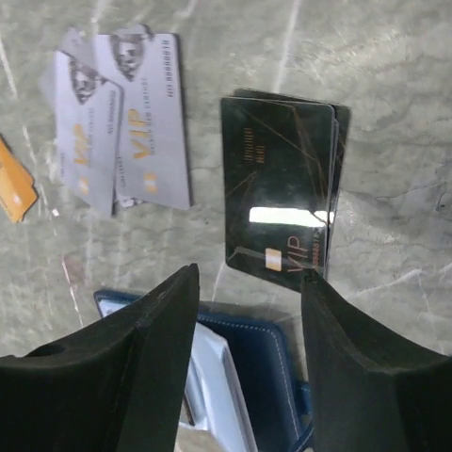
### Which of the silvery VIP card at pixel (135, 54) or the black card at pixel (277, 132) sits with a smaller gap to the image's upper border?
The silvery VIP card.

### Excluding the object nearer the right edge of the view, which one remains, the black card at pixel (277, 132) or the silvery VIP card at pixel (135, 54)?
The silvery VIP card.

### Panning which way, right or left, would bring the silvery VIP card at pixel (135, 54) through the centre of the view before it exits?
Left.

